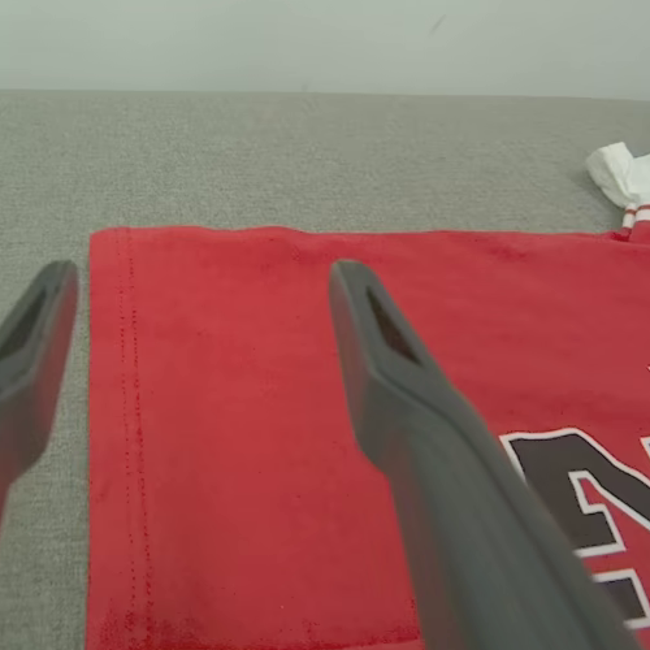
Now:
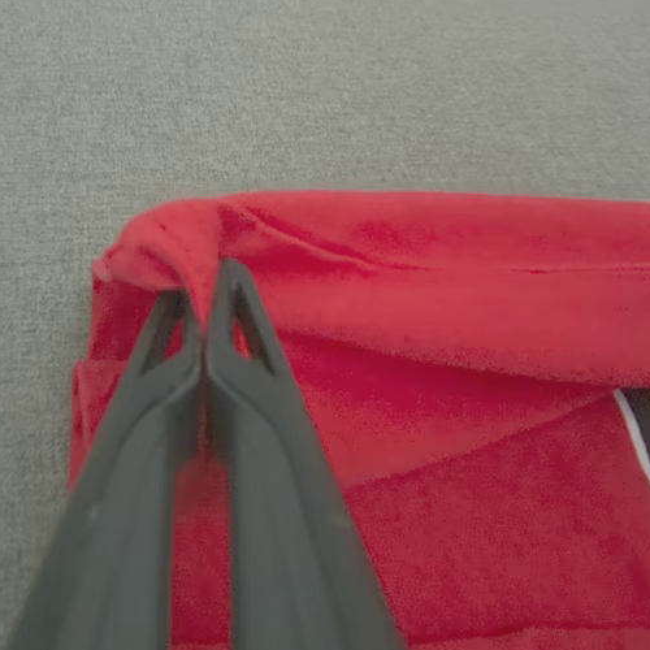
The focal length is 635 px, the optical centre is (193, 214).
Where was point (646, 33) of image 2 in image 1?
[534, 129]
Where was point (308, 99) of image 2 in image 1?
[250, 189]
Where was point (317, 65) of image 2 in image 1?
[260, 166]
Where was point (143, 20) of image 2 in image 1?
[135, 141]
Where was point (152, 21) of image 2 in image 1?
[142, 141]
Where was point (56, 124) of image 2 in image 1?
[71, 211]
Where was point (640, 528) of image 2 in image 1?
hidden
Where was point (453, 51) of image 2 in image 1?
[365, 151]
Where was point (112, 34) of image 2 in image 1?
[112, 152]
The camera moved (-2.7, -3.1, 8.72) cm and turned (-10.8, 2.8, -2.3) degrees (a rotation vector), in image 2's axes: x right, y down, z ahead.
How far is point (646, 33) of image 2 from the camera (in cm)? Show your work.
In image 1: (534, 129)
Lens distortion: too large to triangulate
Depth by eye ≈ 32.2 cm
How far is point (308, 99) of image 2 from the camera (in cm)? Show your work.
In image 1: (250, 189)
Lens distortion: small
Corrected for the turn = (250, 189) rotated by (10.8, -2.8, 2.3) degrees = (223, 69)
Shift in x = 223 − 308 = -85 px
Pixels from centre = 223 − 193 = 30 px
Depth = (focal length × move right − pixels from centre × move ahead) / shift = (635 × (-2.7) − 30 × 8.72) / (-85) = (-1714.5 − 261.6) / (-85) = -1976.1 / (-85) = 23.2 cm
